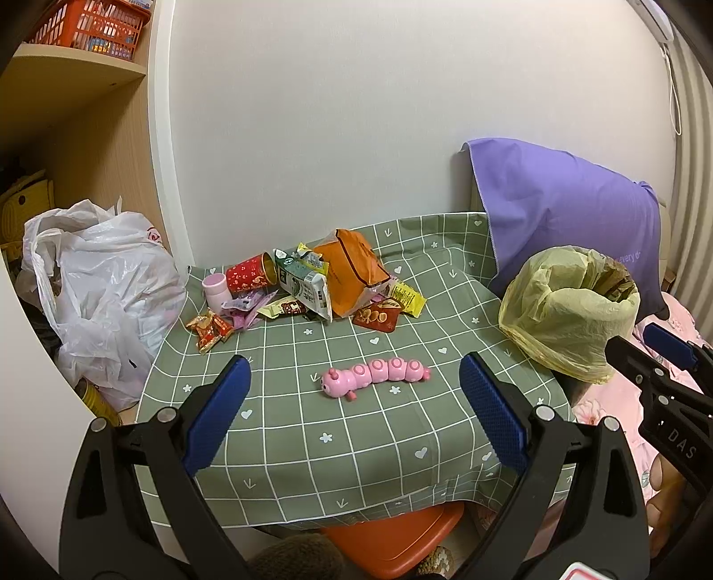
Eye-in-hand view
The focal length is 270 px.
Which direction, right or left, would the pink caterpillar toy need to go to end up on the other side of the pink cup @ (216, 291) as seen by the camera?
left
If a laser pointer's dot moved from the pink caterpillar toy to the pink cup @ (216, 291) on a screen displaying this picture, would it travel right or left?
left
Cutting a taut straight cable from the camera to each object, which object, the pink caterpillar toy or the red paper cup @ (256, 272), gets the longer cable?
the red paper cup
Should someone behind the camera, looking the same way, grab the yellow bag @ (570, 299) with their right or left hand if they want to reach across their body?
left
